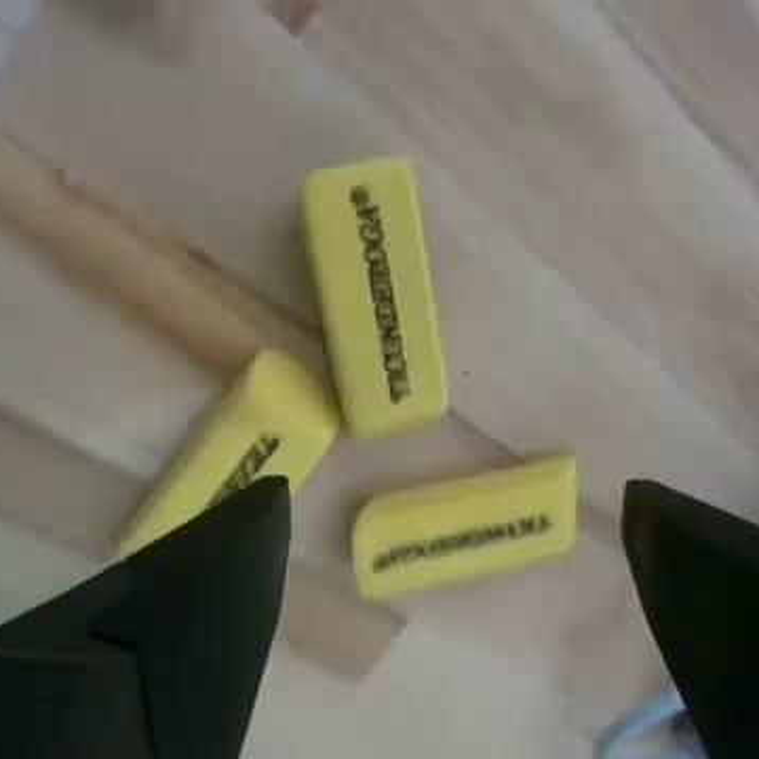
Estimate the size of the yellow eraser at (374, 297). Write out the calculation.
Real span ~ 5.4 cm
Edges: (352, 166), (398, 432)
Apparent span = sqrt((398 - 352)**2 + (432 - 166)**2) = 270 px
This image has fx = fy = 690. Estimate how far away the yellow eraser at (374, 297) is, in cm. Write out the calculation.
Distance = focal length * real span / apparent span = 690 * 5.4 / 270 = 13.8 cm
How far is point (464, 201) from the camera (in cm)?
14.5
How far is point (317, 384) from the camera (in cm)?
14.6
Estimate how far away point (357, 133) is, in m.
0.13
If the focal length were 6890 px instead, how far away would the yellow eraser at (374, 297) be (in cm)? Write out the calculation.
Distance = focal length * real span / apparent span = 6890 * 5.4 / 270 = 137.8 cm
